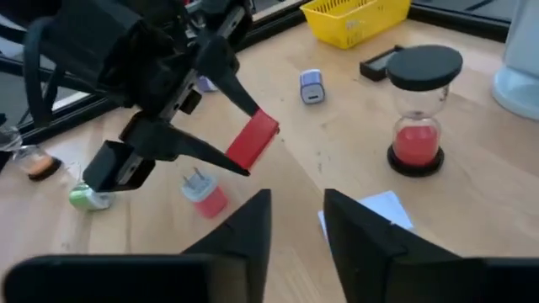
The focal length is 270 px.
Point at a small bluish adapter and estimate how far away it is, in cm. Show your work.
Position in the image: (311, 87)
Edge pixels: (310, 69), (313, 103)
Span in pixels = sqrt((313 - 310)^2 + (103 - 69)^2) = 34 px
True span: about 4.4 cm
Depth = focal length * true span / span in pixels = 270 * 4.4 / 34 = 34.9 cm
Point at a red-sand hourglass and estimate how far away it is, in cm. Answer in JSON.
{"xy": [418, 109], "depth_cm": 20.0}
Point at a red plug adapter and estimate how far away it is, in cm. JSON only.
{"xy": [205, 195], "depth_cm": 24.9}
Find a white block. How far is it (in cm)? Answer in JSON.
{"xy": [389, 206], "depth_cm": 20.8}
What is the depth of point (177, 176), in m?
0.328
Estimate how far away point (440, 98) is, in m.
0.188
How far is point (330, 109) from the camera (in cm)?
33.8
